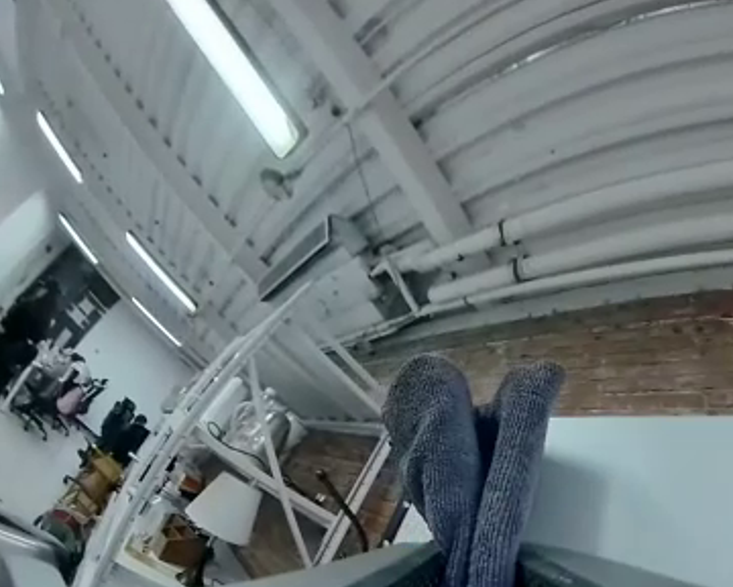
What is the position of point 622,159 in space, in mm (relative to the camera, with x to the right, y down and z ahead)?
(933, -616, 976)

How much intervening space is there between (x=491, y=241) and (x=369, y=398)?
0.74m

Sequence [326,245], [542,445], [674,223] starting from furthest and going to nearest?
[326,245] → [674,223] → [542,445]

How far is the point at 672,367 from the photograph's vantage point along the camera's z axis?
0.57 meters

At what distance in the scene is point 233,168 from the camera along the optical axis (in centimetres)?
245.4

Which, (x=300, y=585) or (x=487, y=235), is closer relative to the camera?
(x=300, y=585)

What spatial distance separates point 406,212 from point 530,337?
1.01 metres

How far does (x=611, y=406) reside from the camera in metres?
0.62

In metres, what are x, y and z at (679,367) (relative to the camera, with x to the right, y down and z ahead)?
(0.850, 0.148, 0.555)

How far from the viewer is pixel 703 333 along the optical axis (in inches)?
22.49

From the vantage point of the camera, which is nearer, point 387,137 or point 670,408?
point 670,408

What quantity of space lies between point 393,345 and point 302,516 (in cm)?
111.9

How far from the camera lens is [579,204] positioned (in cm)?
85.6

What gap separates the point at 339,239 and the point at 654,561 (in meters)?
1.84

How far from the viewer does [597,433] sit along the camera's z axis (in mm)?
98

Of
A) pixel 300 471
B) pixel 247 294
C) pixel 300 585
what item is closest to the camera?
pixel 300 585

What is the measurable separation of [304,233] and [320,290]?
21.36 inches

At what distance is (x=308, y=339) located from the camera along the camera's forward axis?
3.463 feet

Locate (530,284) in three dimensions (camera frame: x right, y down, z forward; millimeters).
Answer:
(612, -63, 1093)

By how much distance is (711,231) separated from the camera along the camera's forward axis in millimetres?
582

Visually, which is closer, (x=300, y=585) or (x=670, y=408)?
(x=300, y=585)

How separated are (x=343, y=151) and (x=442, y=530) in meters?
1.95

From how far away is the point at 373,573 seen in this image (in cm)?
6.3
